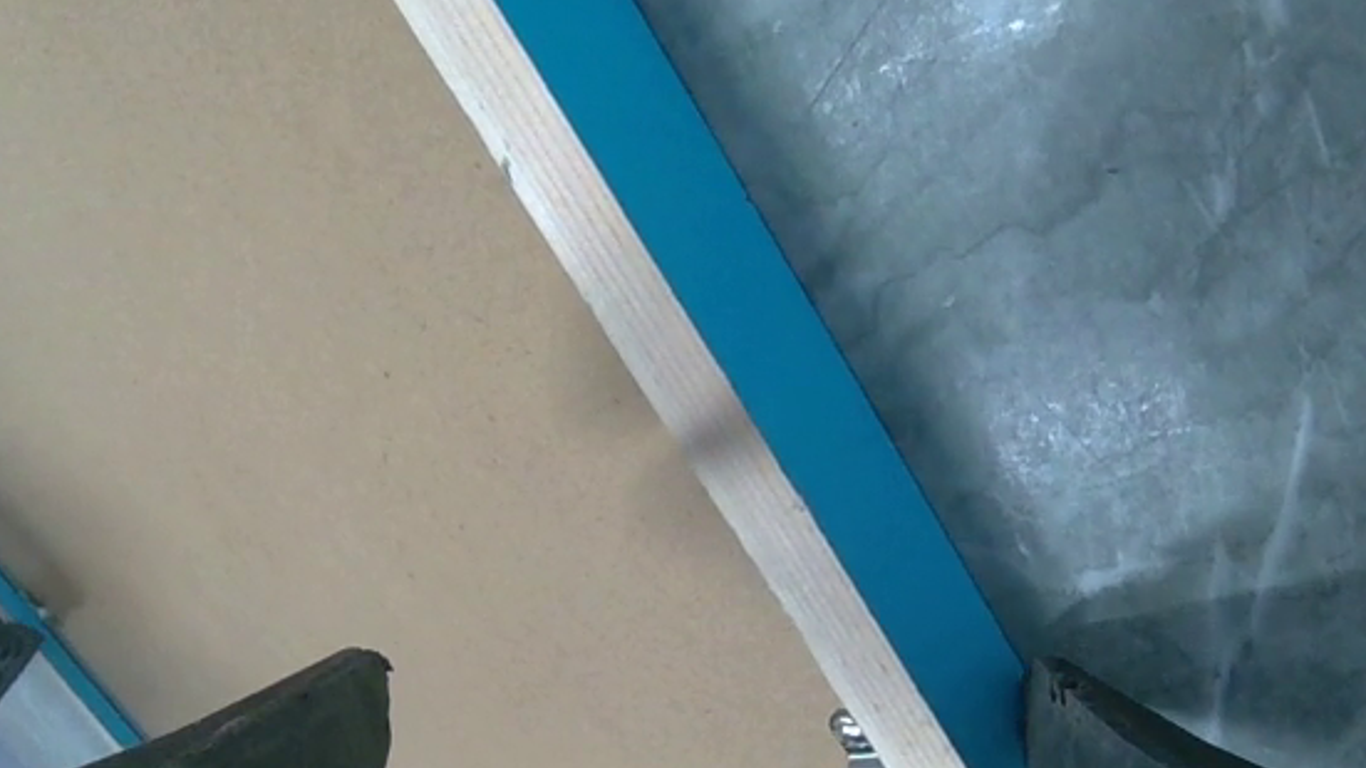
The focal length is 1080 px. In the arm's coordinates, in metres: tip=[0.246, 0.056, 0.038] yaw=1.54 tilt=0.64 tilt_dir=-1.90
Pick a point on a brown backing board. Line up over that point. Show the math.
Brown backing board: pixel (251, 390)
Where the gripper would land: (781, 594)
Error right in the image ≈ -0.135 m
Error up in the image ≈ -0.011 m (as if seen from straight overhead; perspective puts the point's pixel above the landing spot)
Image right, in the arm's axes = (cos(yaw), sin(yaw)) = (cos(1.54), sin(1.54)) = (0.031, 1.000)
Image up, in the arm's axes = (-sin(yaw), cos(yaw)) = (-1.000, 0.031)
Move = error right × image right + error up × image up = -0.135 × (0.031, 1.000) + (-0.011) × (-1.000, 0.031) = (0.007, -0.135) m
Goal = tip + move = (0.246, 0.056) + (0.007, -0.135) = (0.253, -0.079) m
Distance to move = √(0.007² + (-0.135)²) = 0.135 m
Lined up before moving (within 0.02 m)? 0.135 ≥ 0.02, so no
